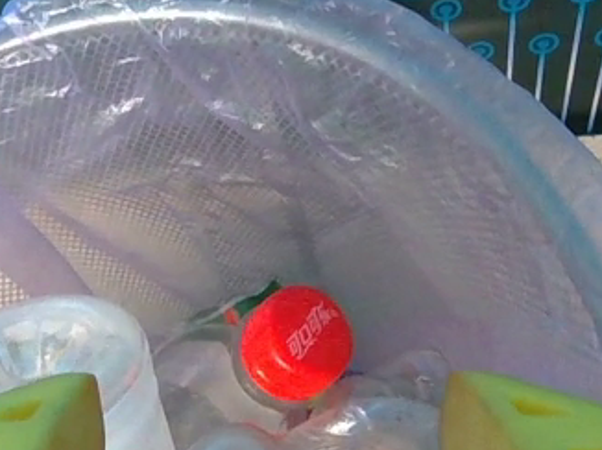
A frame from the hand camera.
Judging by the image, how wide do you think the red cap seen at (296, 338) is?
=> roughly 1.3 in
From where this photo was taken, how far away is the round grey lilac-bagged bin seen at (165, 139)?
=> roughly 10.5 in
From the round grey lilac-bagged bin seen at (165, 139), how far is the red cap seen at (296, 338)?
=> roughly 3.8 in
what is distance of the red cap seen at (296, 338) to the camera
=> roughly 8.0 in
